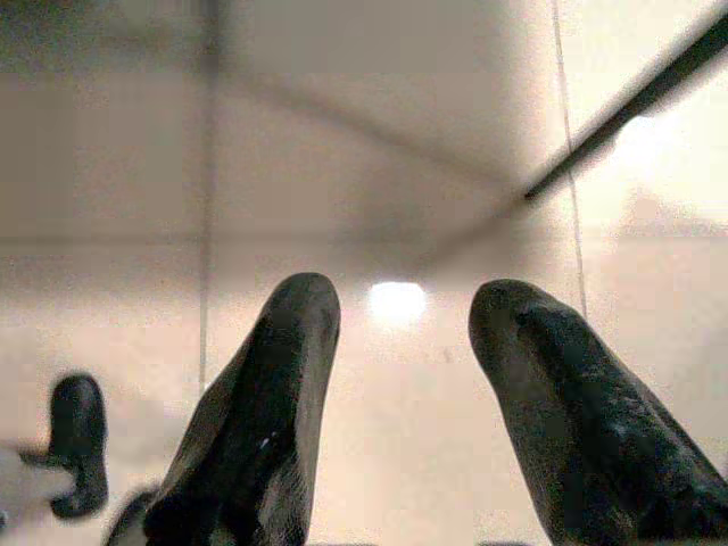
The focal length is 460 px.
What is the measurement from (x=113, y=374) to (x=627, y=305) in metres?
0.73

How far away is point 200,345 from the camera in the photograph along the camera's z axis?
24.45 inches

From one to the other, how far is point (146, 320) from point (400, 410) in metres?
0.37

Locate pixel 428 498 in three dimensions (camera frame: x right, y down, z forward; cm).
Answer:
(8.5, 31.0, 61.4)

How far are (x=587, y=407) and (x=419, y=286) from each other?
1.976ft

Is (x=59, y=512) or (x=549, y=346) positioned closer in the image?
(x=549, y=346)

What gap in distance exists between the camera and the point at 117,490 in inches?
22.84

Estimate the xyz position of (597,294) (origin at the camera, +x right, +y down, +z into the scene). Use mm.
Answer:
(341, 39, 672)

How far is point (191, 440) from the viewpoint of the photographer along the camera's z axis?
6.0 centimetres

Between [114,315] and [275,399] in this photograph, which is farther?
[114,315]

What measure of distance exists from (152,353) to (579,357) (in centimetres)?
64.3

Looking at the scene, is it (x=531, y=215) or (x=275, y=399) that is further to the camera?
(x=531, y=215)

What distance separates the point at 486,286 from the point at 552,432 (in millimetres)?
34

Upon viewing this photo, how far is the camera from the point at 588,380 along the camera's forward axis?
0.207 ft

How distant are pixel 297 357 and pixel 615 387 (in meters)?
0.04

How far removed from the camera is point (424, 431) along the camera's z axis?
627mm

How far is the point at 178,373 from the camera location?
0.61m

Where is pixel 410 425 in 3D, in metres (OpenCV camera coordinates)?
(0.062, 0.217, 0.628)

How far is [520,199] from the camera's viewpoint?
2.243 feet

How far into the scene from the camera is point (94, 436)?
1.912 feet

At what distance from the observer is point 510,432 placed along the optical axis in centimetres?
8.4
